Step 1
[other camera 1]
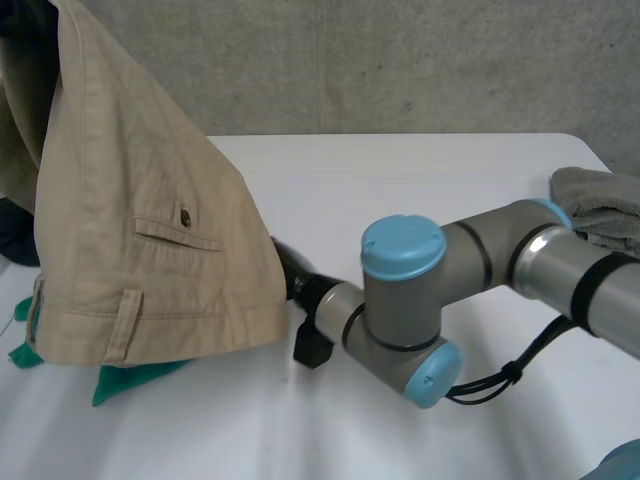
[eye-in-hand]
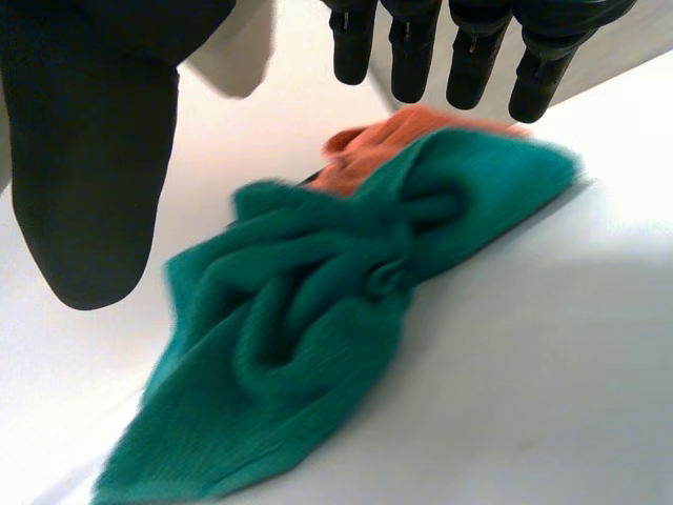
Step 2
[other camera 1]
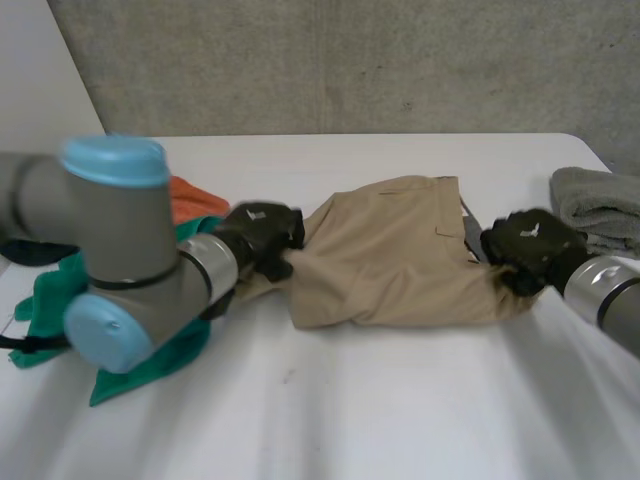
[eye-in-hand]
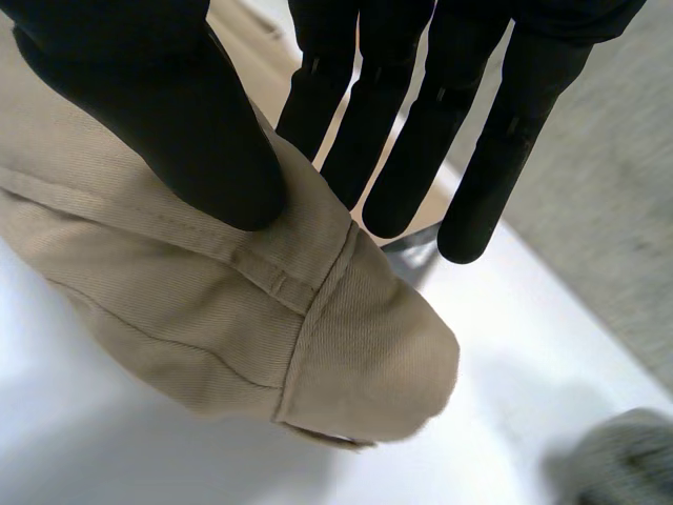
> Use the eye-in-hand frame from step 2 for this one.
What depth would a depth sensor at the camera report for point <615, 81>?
approximately 0.519 metres
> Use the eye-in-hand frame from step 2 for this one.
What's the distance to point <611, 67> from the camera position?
approximately 0.519 metres
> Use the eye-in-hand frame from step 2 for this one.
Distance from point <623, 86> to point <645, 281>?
approximately 0.252 metres
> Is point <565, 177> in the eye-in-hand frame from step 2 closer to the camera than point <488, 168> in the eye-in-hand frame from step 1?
no
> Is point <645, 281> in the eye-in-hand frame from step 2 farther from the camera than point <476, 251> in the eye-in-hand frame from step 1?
yes
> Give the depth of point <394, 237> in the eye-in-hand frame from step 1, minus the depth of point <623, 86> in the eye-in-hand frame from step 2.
-0.248 metres
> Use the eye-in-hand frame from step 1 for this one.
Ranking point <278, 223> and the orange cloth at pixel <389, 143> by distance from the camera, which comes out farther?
the orange cloth at pixel <389, 143>
